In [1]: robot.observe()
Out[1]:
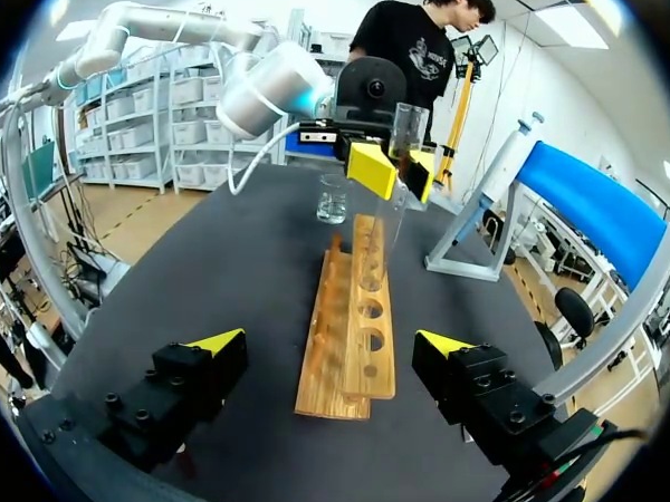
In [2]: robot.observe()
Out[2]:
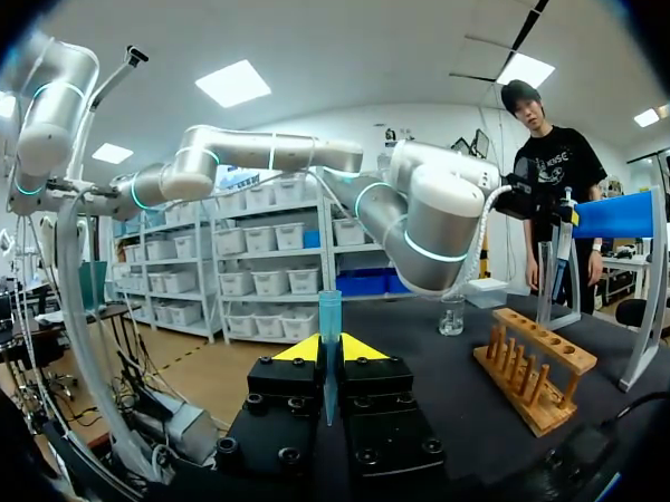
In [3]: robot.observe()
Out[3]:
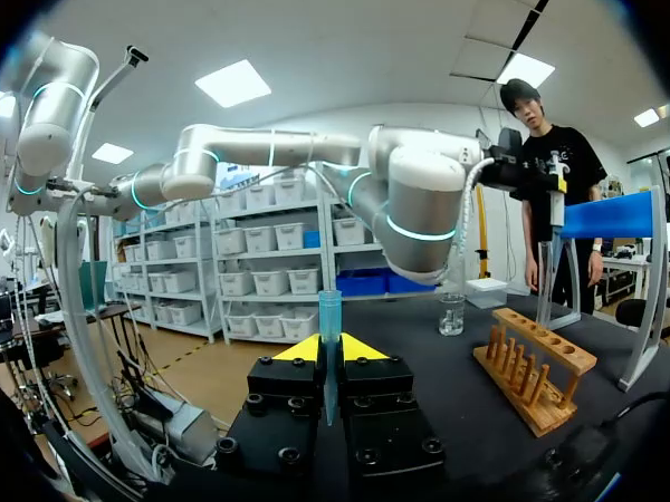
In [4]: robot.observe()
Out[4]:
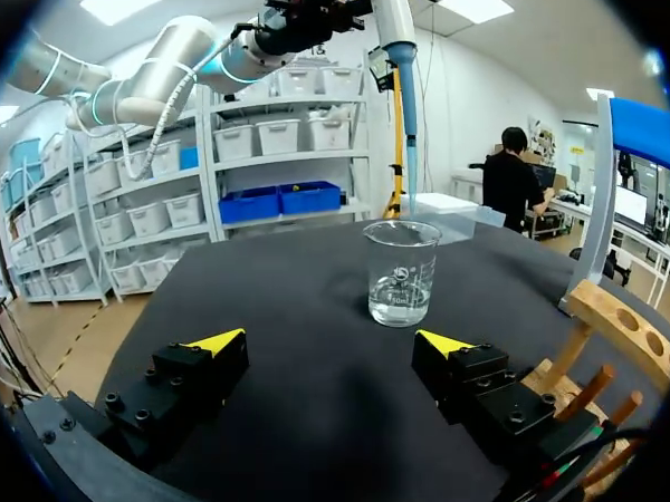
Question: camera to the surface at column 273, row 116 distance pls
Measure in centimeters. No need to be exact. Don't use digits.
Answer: One hundred seventy centimetres

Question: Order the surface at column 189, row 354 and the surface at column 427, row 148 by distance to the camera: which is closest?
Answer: The surface at column 189, row 354

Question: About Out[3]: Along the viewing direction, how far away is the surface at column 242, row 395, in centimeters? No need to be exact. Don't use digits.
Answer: One hundred thirty-one centimetres

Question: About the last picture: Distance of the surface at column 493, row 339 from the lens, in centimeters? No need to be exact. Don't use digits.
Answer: Sixteen centimetres

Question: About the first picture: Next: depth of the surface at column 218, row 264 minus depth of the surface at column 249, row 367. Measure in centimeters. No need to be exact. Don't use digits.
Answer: Eleven centimetres

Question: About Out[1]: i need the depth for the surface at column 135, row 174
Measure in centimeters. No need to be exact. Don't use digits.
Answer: One hundred ninety-six centimetres

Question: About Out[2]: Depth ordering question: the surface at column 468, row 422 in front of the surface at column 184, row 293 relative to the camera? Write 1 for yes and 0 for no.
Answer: 1

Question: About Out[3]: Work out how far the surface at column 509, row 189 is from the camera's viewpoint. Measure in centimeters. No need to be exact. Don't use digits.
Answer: Thirty-one centimetres

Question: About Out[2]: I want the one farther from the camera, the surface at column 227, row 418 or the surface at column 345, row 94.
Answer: The surface at column 345, row 94

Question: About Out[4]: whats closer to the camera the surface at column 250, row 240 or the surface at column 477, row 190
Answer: The surface at column 250, row 240

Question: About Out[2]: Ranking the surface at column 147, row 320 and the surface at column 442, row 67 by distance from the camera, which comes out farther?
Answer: The surface at column 147, row 320

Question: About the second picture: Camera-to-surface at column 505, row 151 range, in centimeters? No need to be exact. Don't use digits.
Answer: Two hundred seventeen centimetres

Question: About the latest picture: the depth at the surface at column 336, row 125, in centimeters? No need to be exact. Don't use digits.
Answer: One hundred forty-five centimetres

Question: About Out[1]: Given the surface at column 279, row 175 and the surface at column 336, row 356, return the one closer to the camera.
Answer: The surface at column 336, row 356

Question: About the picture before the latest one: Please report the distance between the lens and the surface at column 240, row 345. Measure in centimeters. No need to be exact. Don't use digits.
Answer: Two hundred eighteen centimetres

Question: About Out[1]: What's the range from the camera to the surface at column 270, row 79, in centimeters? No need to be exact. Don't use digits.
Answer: Twenty-seven centimetres

